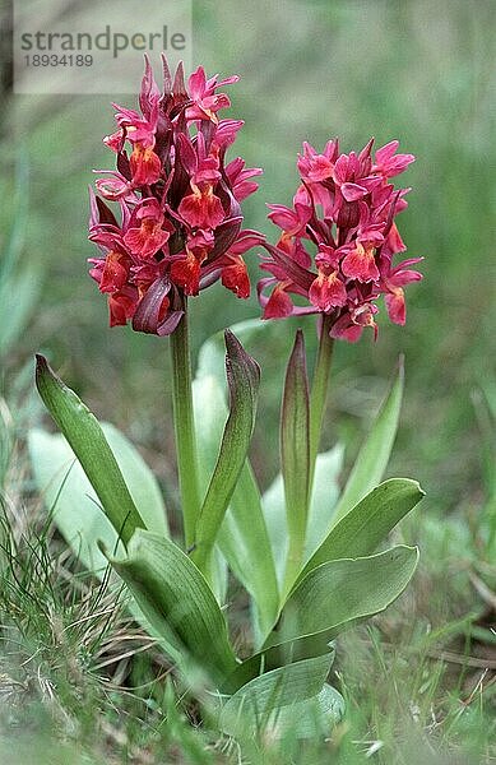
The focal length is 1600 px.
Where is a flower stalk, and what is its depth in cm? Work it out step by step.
Location: (184, 429)
Edges: (184, 314), (191, 546)
Span in pixels = √((191 − 184)² + (546 − 314)²) = 232 px
Real span ≈ 6.3 cm
Depth = focal length × real span ÷ span in pixels = 1600 × 6.3 ÷ 232 = 43.4 cm
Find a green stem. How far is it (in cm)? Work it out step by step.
Location: (315, 441)
Edges: (282, 599), (328, 316)
Span in pixels = √((328 − 282)² + (599 − 316)²) = 287 px
Real span ≈ 8.0 cm
Depth = focal length × real span ÷ span in pixels = 1600 × 8.0 ÷ 287 = 44.6 cm
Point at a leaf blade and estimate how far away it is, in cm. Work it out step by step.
Location: (374, 450)
Edges: (337, 522), (402, 360)
Span in pixels = √((402 − 337)² + (522 − 360)²) = 175 px
Real span ≈ 5.2 cm
Depth = focal length × real span ÷ span in pixels = 1600 × 5.2 ÷ 175 = 47.5 cm
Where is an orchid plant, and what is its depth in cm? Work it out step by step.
Location: (214, 468)
Edges: (214, 80), (260, 728)
Span in pixels = √((260 − 214)² + (728 − 80)²) = 650 px
Real span ≈ 17.2 cm
Depth = focal length × real span ÷ span in pixels = 1600 × 17.2 ÷ 650 = 42.3 cm
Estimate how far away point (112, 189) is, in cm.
40.8
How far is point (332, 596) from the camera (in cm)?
41.7
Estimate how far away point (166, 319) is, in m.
0.415
